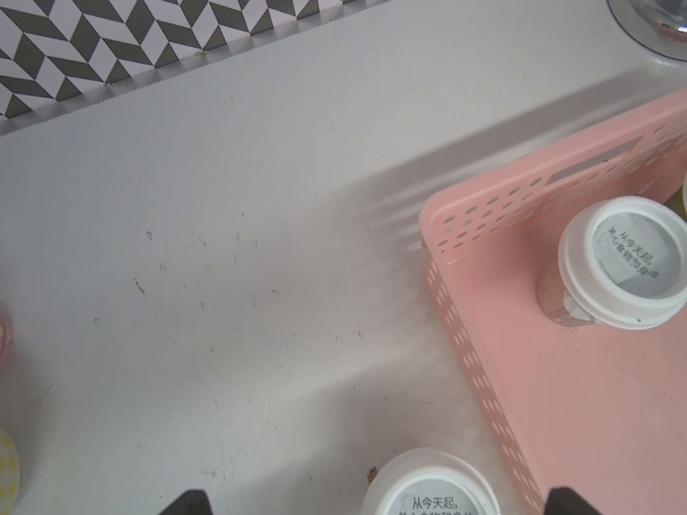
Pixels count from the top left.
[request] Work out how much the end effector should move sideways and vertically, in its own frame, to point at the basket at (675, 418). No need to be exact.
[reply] Move the gripper 23 cm right and 10 cm down.
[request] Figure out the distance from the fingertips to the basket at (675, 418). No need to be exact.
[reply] Estimated at 28 cm.
